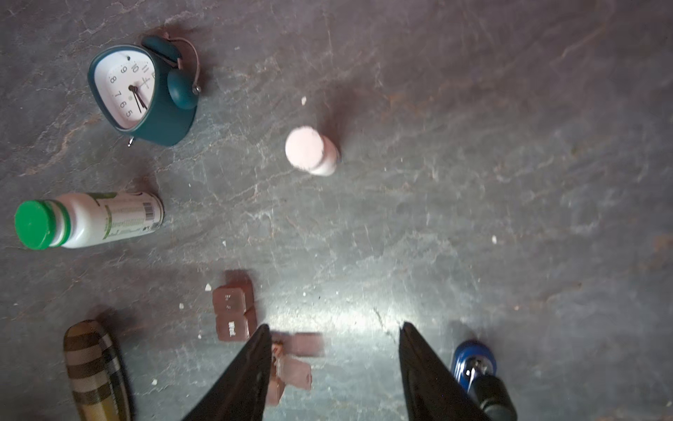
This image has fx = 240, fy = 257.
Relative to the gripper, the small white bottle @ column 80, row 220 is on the left.
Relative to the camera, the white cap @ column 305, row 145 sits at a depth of one hundred eighty-five millimetres.
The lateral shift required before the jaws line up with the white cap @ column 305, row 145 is nineteen millimetres left.
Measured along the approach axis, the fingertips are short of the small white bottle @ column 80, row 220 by one hundred twenty-nine millimetres.
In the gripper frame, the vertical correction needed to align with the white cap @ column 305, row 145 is forty-three millimetres up.
